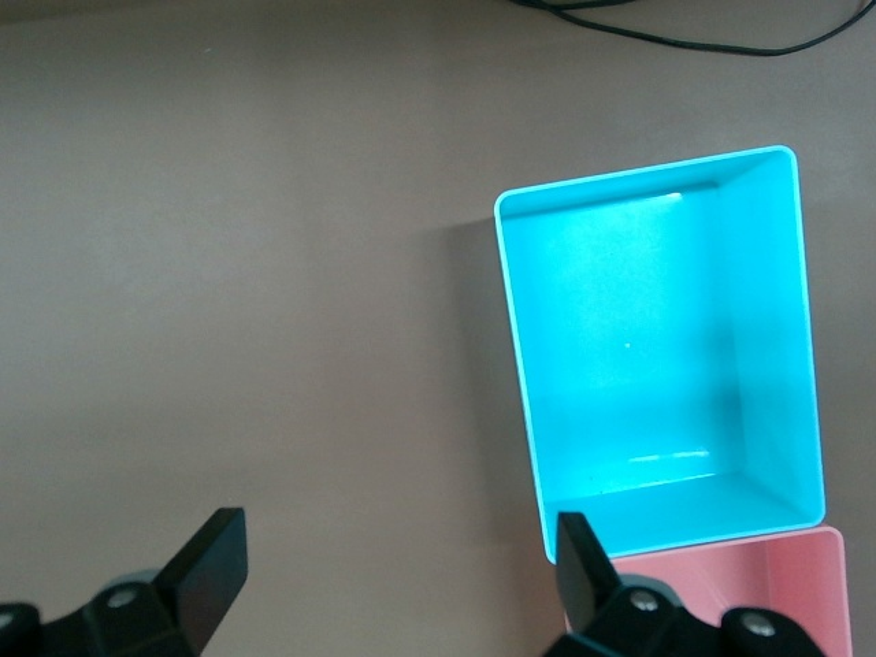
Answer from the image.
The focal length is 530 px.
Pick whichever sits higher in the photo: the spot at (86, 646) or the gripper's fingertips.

The gripper's fingertips are higher in the photo.

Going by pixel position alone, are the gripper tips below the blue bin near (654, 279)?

Yes.

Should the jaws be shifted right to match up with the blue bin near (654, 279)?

Yes.

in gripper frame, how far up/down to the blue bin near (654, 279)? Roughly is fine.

The up/down move of the end effector in its own frame that lines it up with the blue bin near (654, 279) is 7 centimeters up.

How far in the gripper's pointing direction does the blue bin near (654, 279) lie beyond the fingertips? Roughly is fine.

To be level with the blue bin near (654, 279), the gripper must still advance 37 centimeters.

